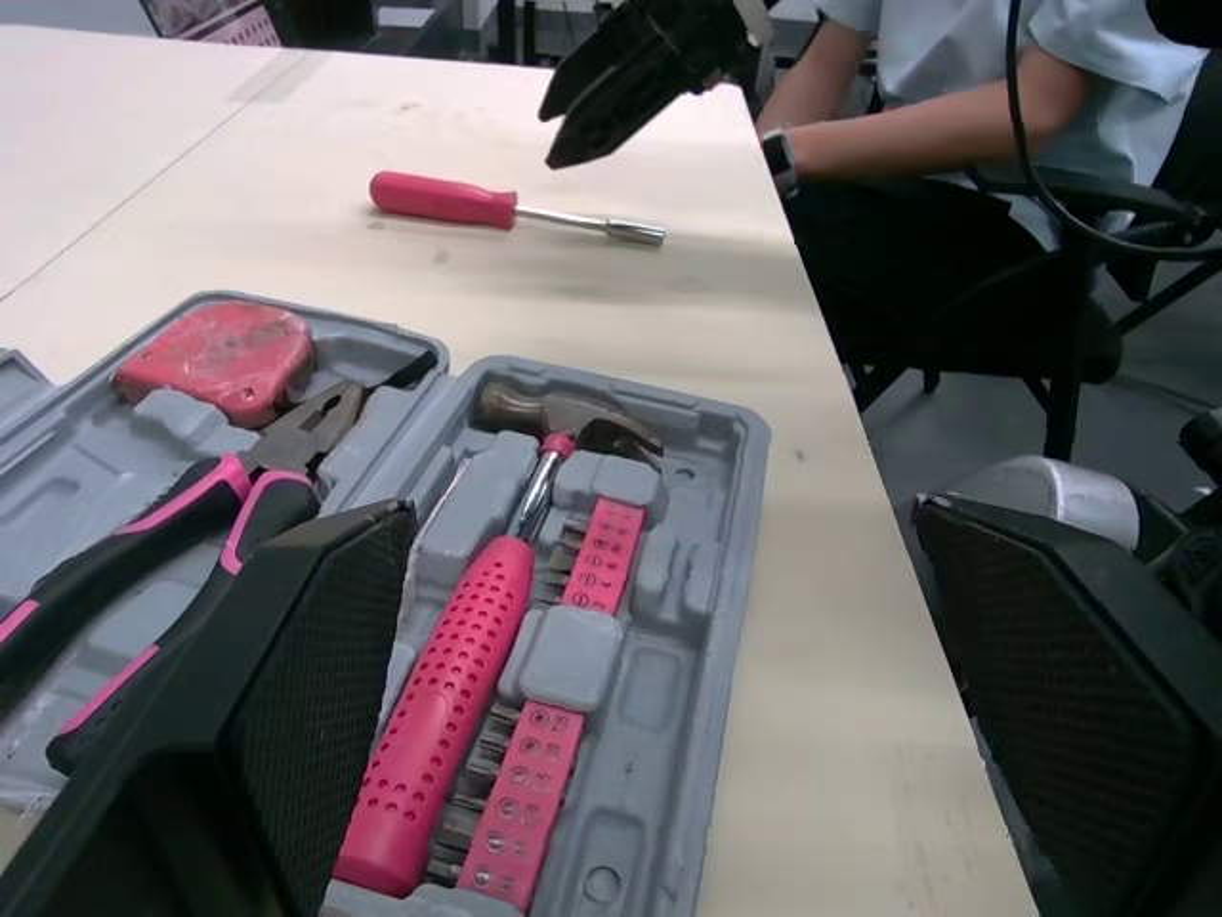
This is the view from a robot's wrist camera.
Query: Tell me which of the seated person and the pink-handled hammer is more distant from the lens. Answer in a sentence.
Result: I'd go with the seated person.
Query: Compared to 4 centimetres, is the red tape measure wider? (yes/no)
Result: yes
